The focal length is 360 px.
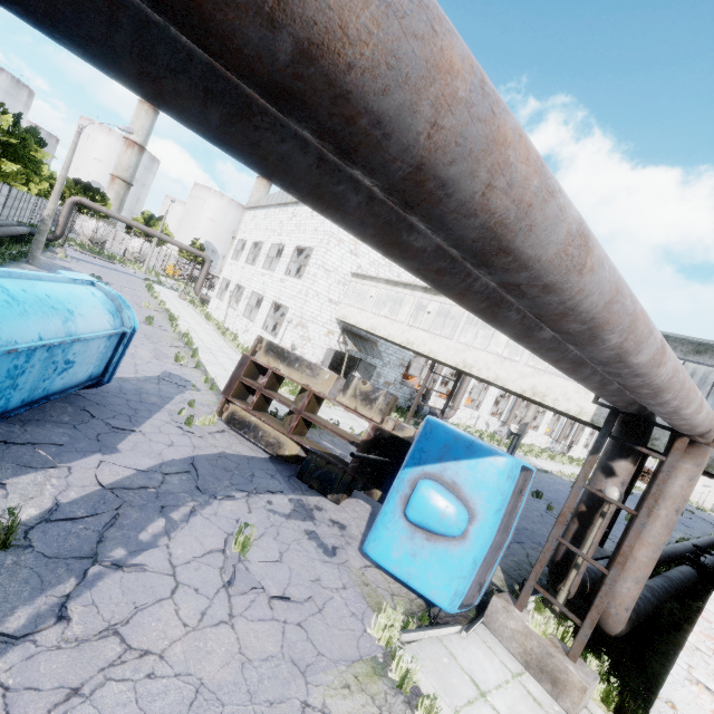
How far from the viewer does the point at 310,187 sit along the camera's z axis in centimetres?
204

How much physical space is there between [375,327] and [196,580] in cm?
1551

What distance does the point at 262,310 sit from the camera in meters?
25.2

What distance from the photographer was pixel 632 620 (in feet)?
23.2

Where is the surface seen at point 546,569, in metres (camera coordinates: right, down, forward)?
(5.60, 6.30, 10.58)

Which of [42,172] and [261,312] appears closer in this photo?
[261,312]

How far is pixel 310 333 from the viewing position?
22.2 metres

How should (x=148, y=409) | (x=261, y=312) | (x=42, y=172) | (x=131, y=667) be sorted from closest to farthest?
(x=131, y=667), (x=148, y=409), (x=261, y=312), (x=42, y=172)

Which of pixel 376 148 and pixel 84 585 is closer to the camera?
pixel 376 148

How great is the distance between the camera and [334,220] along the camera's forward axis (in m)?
2.31

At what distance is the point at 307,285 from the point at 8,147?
3137cm

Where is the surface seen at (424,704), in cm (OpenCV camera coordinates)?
(88, 453, 466)

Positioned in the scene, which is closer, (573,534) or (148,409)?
(573,534)

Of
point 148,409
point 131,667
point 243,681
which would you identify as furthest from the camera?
point 148,409

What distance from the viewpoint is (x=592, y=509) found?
277 inches

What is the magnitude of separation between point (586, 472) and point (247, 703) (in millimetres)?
6278

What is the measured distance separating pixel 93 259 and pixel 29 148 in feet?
34.4

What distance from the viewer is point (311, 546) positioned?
23.0 feet

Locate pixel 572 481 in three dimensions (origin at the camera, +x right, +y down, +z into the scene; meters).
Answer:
(17.76, 10.24, 29.38)

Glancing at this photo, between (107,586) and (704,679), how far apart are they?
8.47 m

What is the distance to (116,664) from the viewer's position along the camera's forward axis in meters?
3.76

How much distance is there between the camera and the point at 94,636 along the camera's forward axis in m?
3.90

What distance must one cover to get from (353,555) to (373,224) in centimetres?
702
